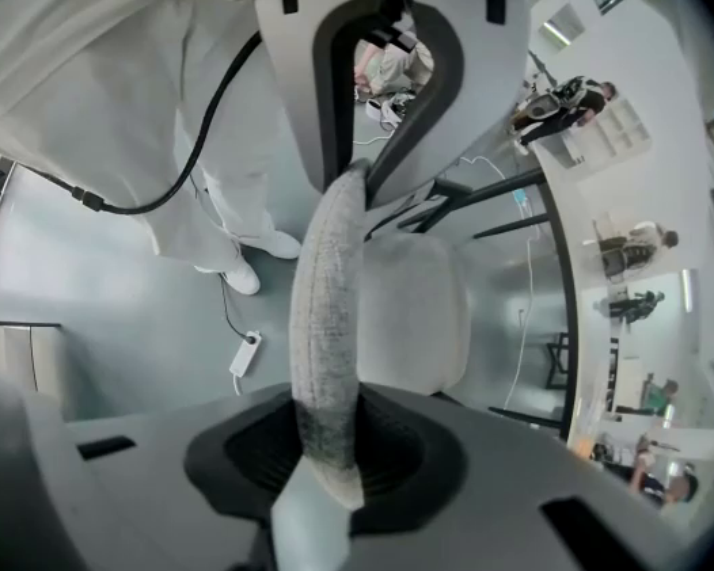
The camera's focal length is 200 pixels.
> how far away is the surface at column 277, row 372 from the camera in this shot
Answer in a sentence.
The depth is 0.781 meters.
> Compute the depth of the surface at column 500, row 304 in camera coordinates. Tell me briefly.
Depth: 1.407 meters.
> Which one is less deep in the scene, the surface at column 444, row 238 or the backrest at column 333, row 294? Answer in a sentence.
The backrest at column 333, row 294 is the nearer one.
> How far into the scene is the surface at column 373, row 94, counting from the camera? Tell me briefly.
Looks like 1.191 meters.
